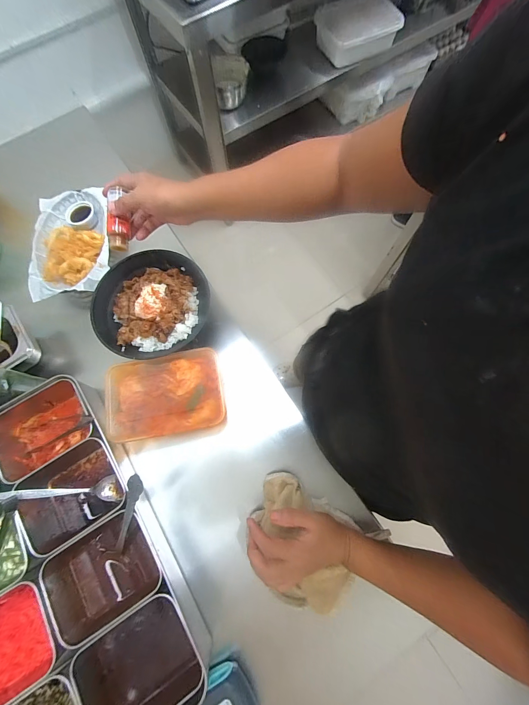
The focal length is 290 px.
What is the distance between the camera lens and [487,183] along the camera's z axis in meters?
0.150

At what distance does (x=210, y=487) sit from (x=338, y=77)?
156.9 centimetres

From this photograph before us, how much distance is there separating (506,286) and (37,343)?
63.8 cm

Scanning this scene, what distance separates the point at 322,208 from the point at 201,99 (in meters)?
0.985

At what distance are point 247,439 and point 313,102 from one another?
144.1 cm

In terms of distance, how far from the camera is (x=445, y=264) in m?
0.172

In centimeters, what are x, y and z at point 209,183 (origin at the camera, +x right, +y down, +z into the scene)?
(-6.6, -20.3, 34.3)

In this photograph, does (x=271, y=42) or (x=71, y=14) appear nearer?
(x=271, y=42)

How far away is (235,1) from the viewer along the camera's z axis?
78.7 cm

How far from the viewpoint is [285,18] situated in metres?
1.111

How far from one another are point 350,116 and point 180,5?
37.02 inches

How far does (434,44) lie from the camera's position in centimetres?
129.3

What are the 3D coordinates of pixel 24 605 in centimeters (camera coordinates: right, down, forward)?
(-31.6, 33.3, 37.6)

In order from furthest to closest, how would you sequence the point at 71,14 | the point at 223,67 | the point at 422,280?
the point at 71,14
the point at 223,67
the point at 422,280

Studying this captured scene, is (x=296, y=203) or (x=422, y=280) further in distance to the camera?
(x=296, y=203)

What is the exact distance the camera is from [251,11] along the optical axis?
0.849 m

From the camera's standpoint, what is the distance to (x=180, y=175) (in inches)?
58.91

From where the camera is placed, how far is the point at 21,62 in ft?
3.560

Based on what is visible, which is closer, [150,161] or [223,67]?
[223,67]

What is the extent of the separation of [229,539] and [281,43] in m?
1.641

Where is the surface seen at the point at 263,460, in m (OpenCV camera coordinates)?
(-0.001, 0.243, 0.645)

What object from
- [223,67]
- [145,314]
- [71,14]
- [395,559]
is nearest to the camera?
[395,559]

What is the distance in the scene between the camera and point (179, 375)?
42.5 centimetres
